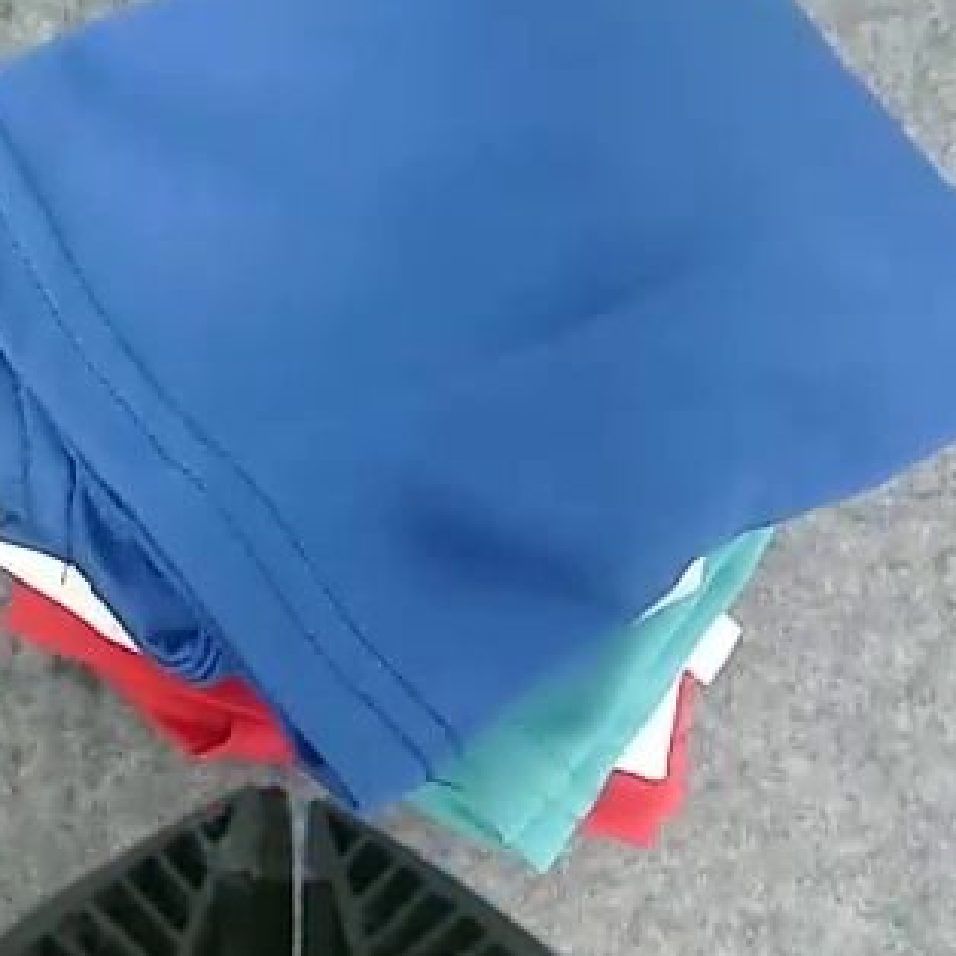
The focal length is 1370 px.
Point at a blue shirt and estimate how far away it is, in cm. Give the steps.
Location: (446, 302)
Edge pixels: (12, 537), (813, 28)
Size in pixels = sqrt((813 - 12)^2 + (537 - 28)^2) = 949 px
Actual size: about 17.0 cm
Distance = focal length * actual size / size in pixels = 1370 * 17.0 / 949 = 24.5 cm
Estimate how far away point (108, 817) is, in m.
0.290
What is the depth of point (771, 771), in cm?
33.4
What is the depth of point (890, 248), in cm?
24.0
